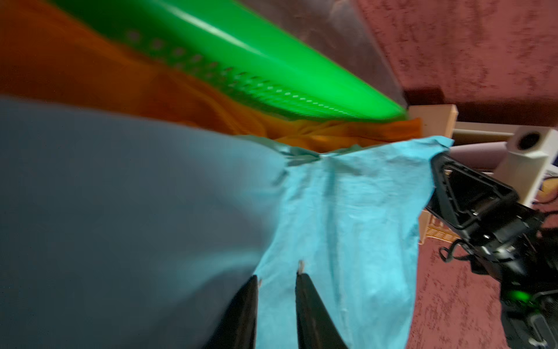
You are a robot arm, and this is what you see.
the surface at (x=348, y=73)-the surface at (x=493, y=43) closer to camera = surface at (x=348, y=73)
camera-nearest of the surface at (x=466, y=13) and the surface at (x=477, y=136) = surface at (x=466, y=13)
depth reading for the surface at (x=355, y=85) (centimetres) = 13
further back: the surface at (x=353, y=196) or the surface at (x=495, y=14) = surface at (x=495, y=14)
distance the surface at (x=353, y=196) to the surface at (x=495, y=14) (centimetres) = 36
measured distance the surface at (x=493, y=43) to the surface at (x=466, y=13) (centimetres) = 9
